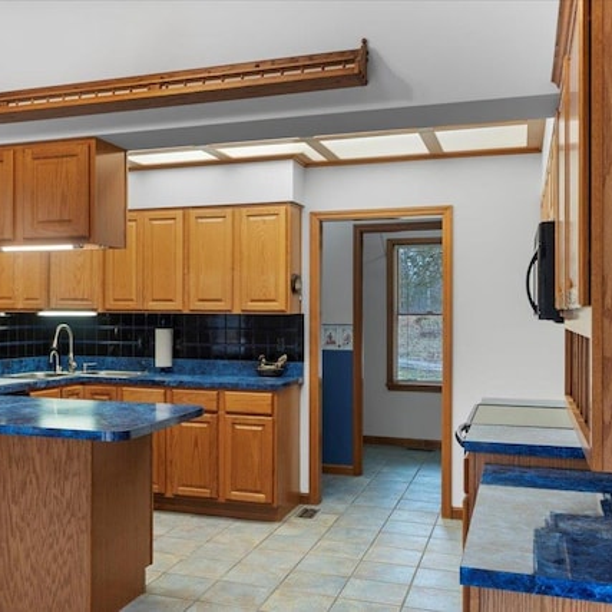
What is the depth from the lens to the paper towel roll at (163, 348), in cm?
582.2
